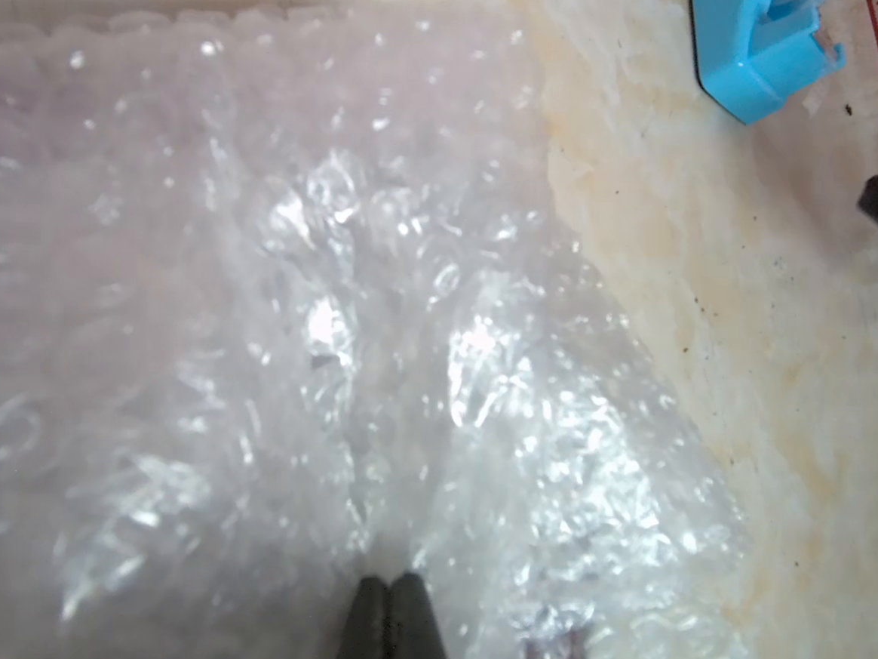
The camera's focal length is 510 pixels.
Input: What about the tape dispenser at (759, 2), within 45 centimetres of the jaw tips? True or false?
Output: True.
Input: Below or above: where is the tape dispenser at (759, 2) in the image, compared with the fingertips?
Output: Above.
